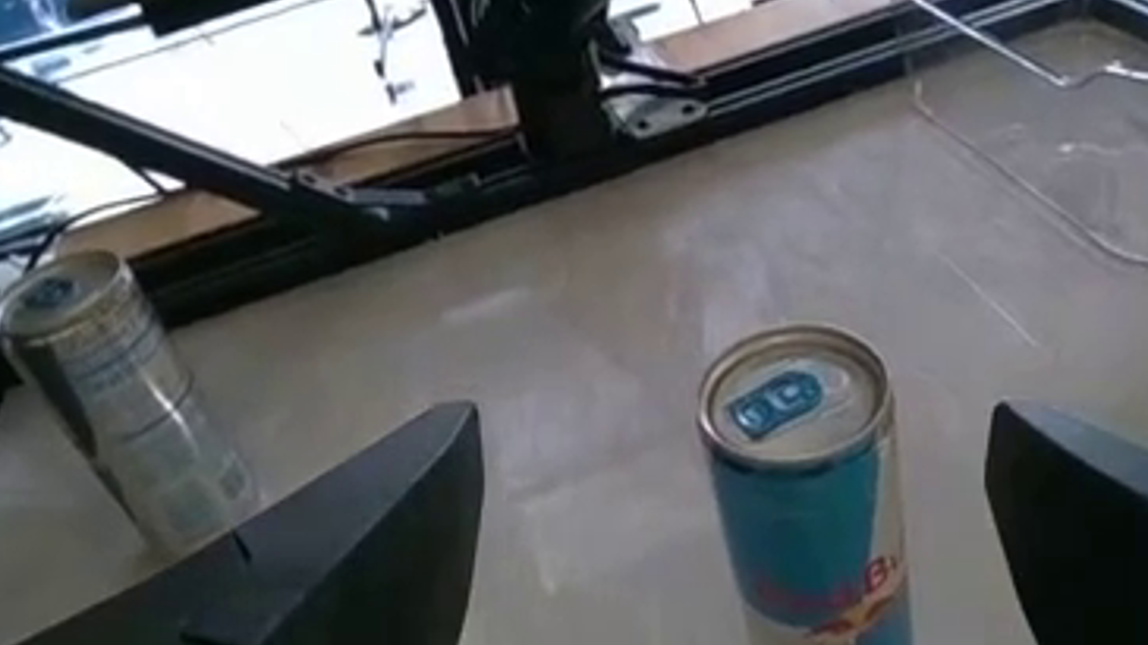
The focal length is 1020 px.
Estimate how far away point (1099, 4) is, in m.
0.688
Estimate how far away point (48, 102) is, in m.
0.527
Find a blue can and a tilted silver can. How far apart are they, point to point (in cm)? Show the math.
Blue can: pixel (806, 527), depth ≈ 26.5 cm
Tilted silver can: pixel (124, 382), depth ≈ 39.4 cm
Offset in the image plane ≈ 24.6 cm
Depth offset = 39.4 - 26.5 = 12.9 cm
Straight-line distance = sqrt(offset in the image plane^2 + depth offset^2) = sqrt(24.6^2 + 12.9^2) = 27.8 cm
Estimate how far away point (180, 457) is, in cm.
42.0
